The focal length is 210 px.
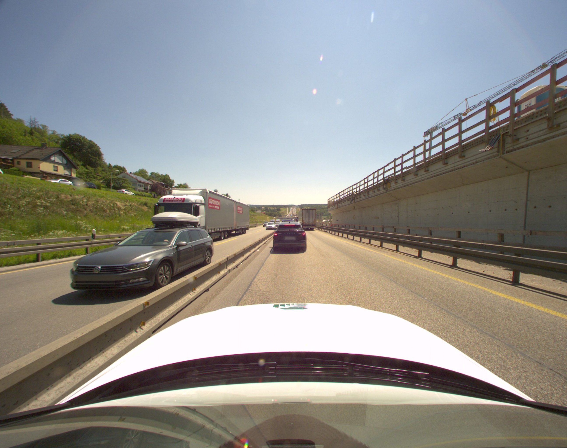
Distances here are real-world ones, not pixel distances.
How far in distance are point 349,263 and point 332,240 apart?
1070 centimetres

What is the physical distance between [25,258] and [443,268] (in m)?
16.1

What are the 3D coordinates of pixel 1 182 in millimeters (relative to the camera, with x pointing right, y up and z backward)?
(-28856, 3990, -21431)

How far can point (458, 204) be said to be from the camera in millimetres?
12041

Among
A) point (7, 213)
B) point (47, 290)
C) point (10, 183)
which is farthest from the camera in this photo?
point (10, 183)

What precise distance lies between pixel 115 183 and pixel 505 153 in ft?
301

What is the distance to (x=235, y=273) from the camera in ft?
21.5

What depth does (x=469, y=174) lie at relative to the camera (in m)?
10.5

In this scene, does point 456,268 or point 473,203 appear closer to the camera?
point 456,268

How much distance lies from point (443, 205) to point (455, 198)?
997mm

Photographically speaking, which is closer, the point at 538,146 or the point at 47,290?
the point at 47,290

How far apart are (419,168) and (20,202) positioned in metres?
34.0

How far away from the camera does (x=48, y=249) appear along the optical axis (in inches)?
340

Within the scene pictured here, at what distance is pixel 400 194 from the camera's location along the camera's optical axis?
1731cm

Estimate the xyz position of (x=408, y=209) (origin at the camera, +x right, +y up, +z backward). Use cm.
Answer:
(977, 105, -1717)

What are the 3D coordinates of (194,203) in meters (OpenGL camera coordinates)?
(-6.17, 1.26, -14.11)

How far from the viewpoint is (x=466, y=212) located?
11.5 m

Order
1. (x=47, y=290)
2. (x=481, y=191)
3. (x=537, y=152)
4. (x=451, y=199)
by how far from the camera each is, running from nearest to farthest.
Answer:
(x=47, y=290), (x=537, y=152), (x=481, y=191), (x=451, y=199)

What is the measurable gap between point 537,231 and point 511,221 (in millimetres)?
2813

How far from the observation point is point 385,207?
21.3 m

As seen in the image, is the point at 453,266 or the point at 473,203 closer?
the point at 453,266

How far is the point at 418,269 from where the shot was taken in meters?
6.68

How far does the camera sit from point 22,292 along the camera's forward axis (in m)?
4.86
